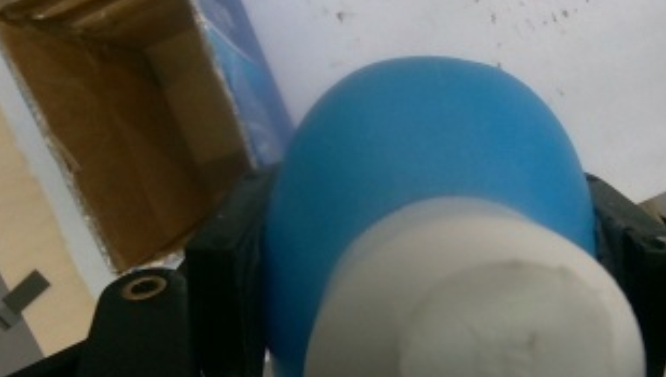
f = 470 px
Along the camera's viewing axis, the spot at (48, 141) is 10 in out.
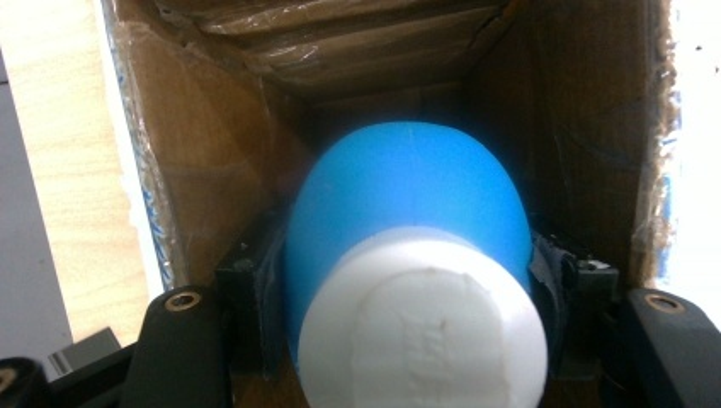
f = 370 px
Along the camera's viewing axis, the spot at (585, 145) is 4 in out.
